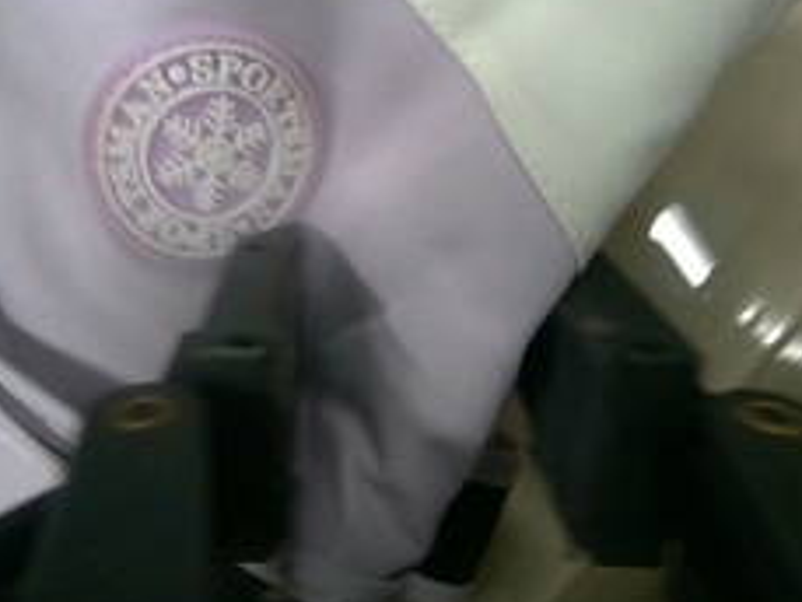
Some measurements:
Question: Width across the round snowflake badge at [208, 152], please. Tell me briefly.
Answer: Measured across, the round snowflake badge at [208, 152] comes to 2.7 cm.

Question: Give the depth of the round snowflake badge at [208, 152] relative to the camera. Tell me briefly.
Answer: The camera sees the round snowflake badge at [208, 152] at a depth of 8.7 cm.

